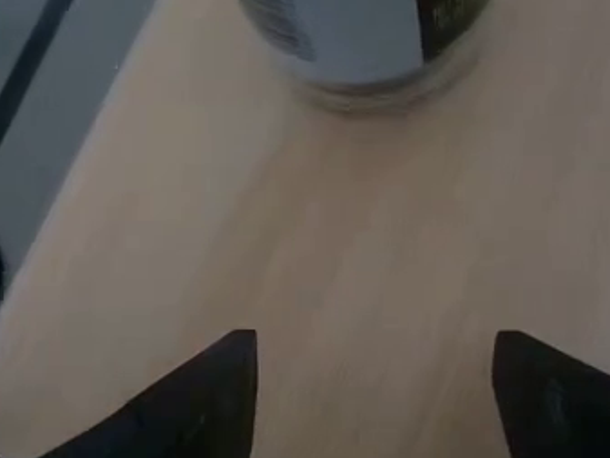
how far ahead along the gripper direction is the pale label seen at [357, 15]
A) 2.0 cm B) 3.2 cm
A) 2.0 cm
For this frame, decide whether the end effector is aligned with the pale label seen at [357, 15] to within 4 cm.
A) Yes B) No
B) No
